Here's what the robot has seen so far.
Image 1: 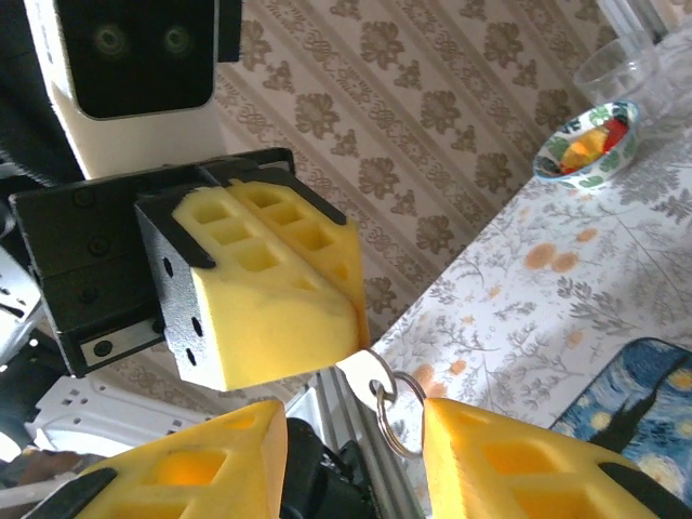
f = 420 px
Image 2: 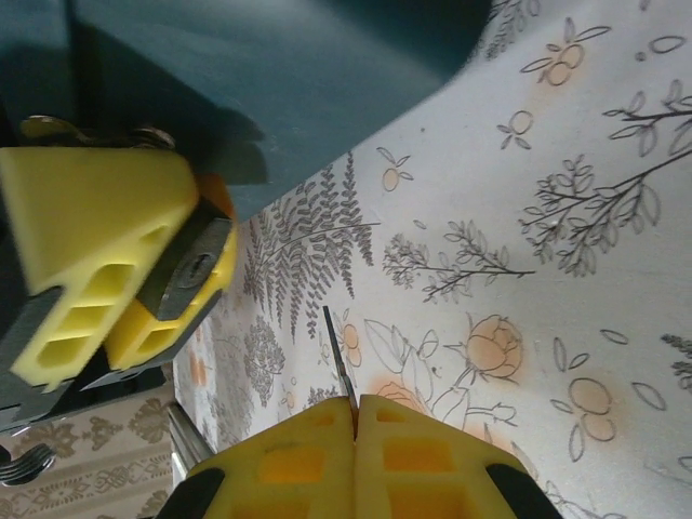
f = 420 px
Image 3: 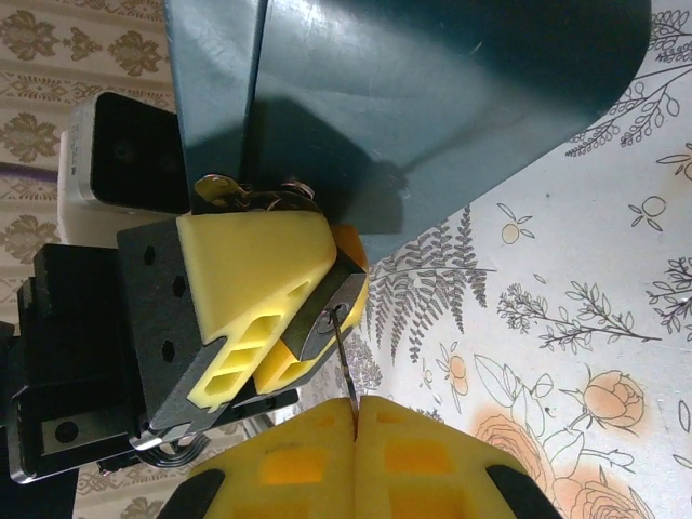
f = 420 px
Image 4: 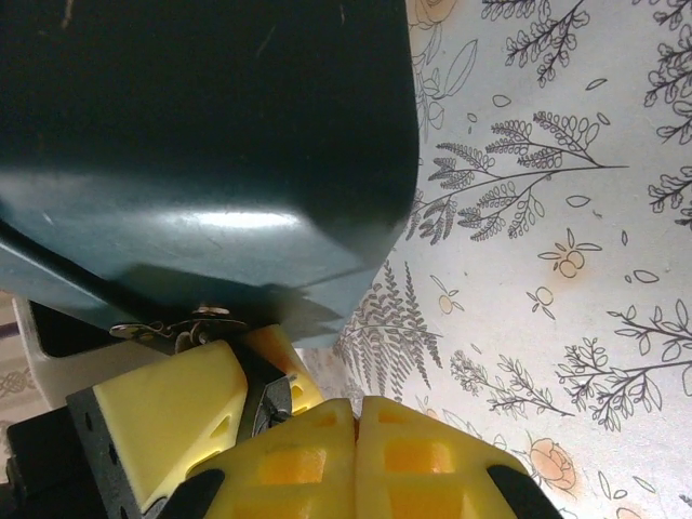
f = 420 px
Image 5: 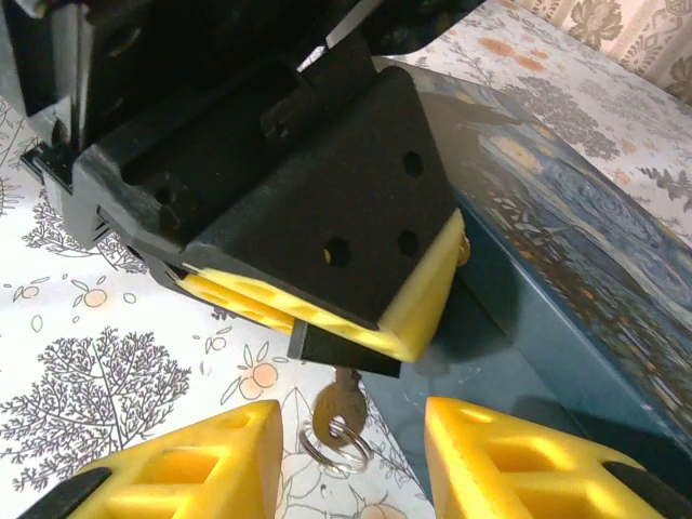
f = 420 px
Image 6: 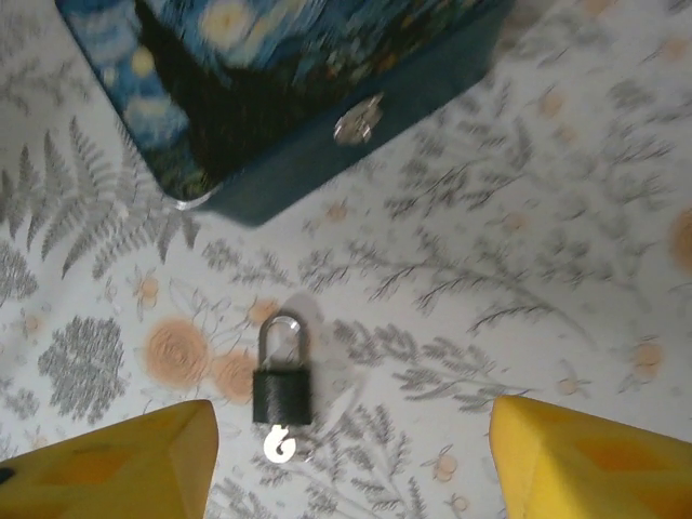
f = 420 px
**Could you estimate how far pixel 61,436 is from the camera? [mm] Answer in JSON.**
{"value_mm": 248}

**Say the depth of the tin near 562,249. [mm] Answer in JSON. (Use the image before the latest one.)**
{"value_mm": 116}

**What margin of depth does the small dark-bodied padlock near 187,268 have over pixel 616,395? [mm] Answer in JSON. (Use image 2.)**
{"value_mm": 22}

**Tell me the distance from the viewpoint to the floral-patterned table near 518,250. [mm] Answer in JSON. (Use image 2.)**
{"value_mm": 104}

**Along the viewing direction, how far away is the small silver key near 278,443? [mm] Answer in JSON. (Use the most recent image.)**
{"value_mm": 230}

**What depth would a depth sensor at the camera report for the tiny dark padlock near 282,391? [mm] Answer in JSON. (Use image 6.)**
{"value_mm": 219}

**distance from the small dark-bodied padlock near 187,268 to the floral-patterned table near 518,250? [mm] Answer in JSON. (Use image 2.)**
{"value_mm": 83}

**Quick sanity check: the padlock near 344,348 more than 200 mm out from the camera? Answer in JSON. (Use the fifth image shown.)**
{"value": false}

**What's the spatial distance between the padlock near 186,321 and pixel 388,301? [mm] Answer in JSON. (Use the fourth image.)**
{"value_mm": 123}

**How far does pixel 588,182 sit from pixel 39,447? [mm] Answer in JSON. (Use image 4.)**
{"value_mm": 182}

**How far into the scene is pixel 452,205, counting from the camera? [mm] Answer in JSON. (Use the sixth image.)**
{"value_mm": 231}

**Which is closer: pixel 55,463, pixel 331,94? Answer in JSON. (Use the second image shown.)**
{"value": "pixel 331,94"}

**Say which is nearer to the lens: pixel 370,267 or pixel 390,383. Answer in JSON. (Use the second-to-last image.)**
{"value": "pixel 370,267"}

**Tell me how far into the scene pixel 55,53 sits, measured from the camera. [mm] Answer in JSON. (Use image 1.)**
{"value_mm": 109}

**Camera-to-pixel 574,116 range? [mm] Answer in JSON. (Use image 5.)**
{"value_mm": 392}

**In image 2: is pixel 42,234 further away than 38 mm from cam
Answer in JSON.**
{"value": true}

